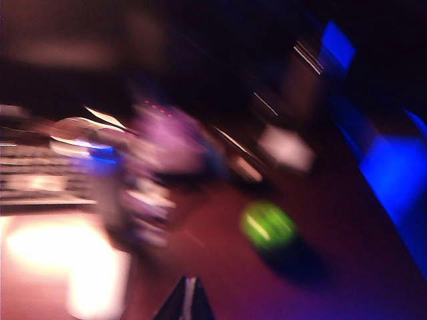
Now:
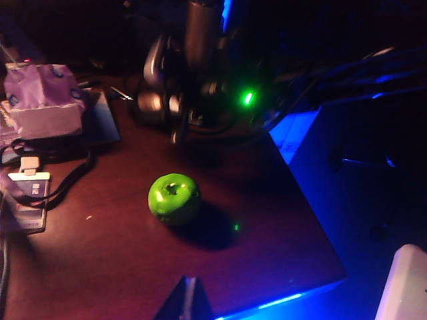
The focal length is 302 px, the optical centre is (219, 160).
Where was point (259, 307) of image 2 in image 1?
out of view
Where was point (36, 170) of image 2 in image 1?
[166, 199]
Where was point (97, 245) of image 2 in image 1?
[207, 269]
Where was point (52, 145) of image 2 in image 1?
[179, 180]
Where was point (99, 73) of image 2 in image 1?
[218, 127]
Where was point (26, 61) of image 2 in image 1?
[166, 115]
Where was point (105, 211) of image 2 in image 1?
[215, 241]
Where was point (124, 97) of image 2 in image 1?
[237, 147]
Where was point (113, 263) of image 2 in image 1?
[218, 288]
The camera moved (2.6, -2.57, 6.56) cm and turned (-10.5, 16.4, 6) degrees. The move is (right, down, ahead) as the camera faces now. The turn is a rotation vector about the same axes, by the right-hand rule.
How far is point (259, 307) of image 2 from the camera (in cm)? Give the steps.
Match in image 1: out of view, so can't triangulate
Estimated depth ≈ 44.3 cm
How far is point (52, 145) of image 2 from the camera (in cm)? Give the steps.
Match in image 1: (179, 180)
Lens distortion: small
Corrected for the turn = (179, 180) rotated by (10.5, -16.4, -6) degrees = (84, 133)
Shift in x = 84 - 52 = 32 px
Pixels from centre = 84 - 219 = -135 px
Depth = (focal length * move right - pixels from centre * move ahead) / shift = (302 * 2.6 - (-135) * 6.56) / 32 = (785.2 - (-885.6)) / 32 = 1670.8 / 32 = 52.2 cm
